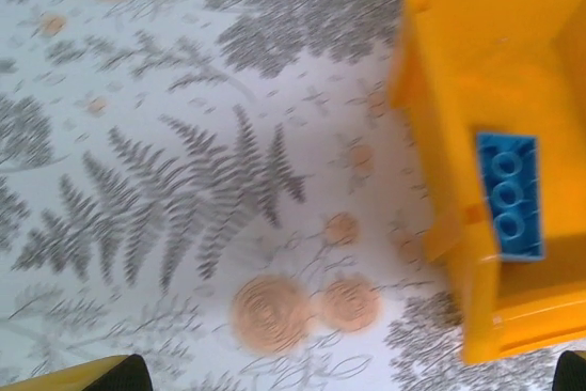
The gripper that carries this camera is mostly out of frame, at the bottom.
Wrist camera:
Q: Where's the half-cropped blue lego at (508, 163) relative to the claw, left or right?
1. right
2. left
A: 1
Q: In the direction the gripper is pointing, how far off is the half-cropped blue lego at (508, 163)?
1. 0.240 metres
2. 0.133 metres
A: 2
